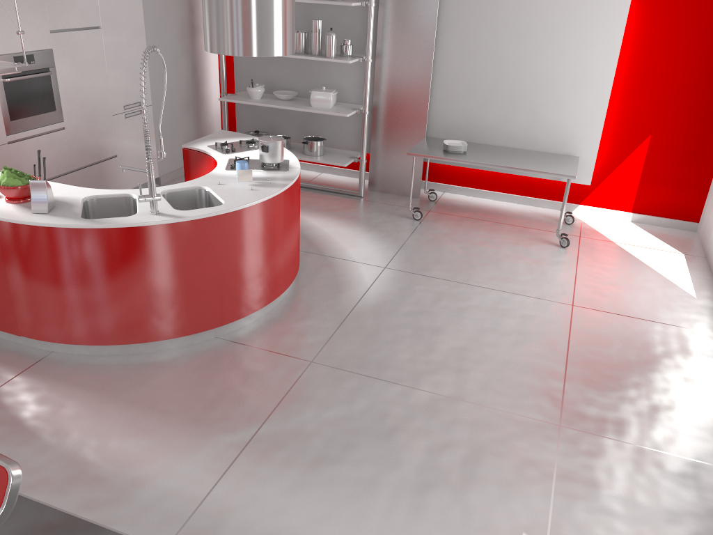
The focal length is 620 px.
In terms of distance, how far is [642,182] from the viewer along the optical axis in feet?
20.5

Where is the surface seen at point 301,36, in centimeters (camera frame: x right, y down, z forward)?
(-54, -229, 612)

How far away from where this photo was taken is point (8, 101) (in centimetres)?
478

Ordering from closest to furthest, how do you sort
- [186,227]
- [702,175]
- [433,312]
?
[186,227], [433,312], [702,175]

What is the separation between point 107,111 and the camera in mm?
5795

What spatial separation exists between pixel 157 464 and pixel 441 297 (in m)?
2.46

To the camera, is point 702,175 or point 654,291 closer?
point 654,291

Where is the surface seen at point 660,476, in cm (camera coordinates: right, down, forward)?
(153, 105, 310)

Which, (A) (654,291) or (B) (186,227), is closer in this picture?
(B) (186,227)

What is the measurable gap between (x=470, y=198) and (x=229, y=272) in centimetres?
368

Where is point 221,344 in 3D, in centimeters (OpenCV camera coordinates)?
(-87, 50, 398)

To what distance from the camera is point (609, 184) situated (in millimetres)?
6363

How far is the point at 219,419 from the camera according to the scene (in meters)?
3.32

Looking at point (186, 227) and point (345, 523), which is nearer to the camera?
point (345, 523)

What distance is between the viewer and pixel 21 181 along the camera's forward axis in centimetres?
359

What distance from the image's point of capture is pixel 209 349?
12.9 ft

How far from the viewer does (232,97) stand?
6613 mm

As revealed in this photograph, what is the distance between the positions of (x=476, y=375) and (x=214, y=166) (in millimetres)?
2524

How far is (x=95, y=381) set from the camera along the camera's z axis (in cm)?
357

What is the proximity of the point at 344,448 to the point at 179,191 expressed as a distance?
6.54ft

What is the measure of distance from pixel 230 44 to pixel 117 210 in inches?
53.1

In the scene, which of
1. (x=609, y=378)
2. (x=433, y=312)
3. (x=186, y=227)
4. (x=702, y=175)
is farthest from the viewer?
(x=702, y=175)

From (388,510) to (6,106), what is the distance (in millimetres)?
4177
